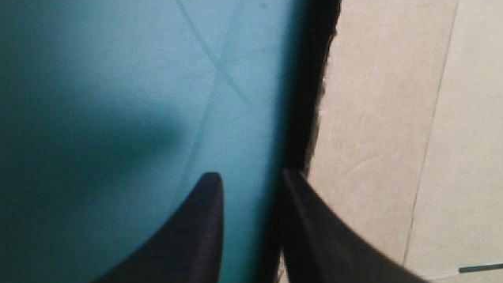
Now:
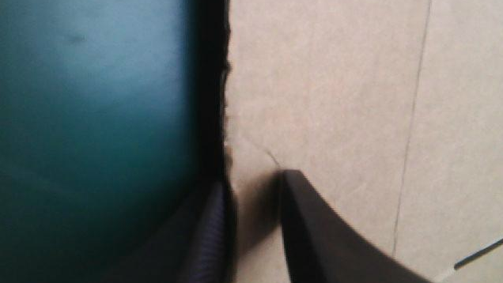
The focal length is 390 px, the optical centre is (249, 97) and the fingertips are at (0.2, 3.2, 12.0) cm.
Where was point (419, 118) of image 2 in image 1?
[437, 123]
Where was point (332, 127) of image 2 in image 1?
[382, 99]
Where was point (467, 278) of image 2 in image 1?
out of view
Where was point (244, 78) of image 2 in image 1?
[341, 43]
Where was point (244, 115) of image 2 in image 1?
[336, 65]
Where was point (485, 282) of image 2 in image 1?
out of view
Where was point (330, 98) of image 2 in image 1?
[384, 78]
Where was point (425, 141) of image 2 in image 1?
[441, 144]
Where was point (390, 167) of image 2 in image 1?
[414, 152]
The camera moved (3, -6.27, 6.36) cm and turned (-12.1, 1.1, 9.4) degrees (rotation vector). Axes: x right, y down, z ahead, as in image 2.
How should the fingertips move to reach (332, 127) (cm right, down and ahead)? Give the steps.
In image 1: (382, 99)
Lens distortion: small
With the camera's turn undone = (382, 99) rotated by (12.1, -1.1, -9.4) degrees = (369, -6)
Parallax in y = -6 - 127 = -133 px
Pixels from centre = -6 - 97 = -103 px
Depth = (focal length · move down - pixels from centre · move ahead) / parallax = (390 · (-6.27) - (-103) · 6.36) / (-133) = (-2445.3 - (-655.08)) / (-133) = -1790.22 / (-133) = 13.5 cm
Right of the camera = (x - centre x) · depth / focal length = (332 - 249) · 13.5 / 390 = 2.9 cm
Down from the camera = (y - centre y) · depth / focal length = (127 - 97) · 13.5 / 390 = 1.0 cm
Offset = (right, down, depth) - fingertips = (2.9, 1.0, 13.5) - (0.2, 3.2, 12.0) = (2.7, -2.2, 1.5) cm
Between the fingers? no
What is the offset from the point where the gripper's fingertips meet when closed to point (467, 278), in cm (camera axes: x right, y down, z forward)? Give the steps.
In image 1: out of view, so can't triangulate
Depth ≈ 22.6 cm
Right of the camera ≈ 12.5 cm
Down from the camera ≈ 10.4 cm
Offset = (right, down, depth) - fingertips = (12.5, 10.4, 22.6) - (0.2, 3.2, 12.0) = (12.3, 7.2, 10.6) cm
Between the fingers? no
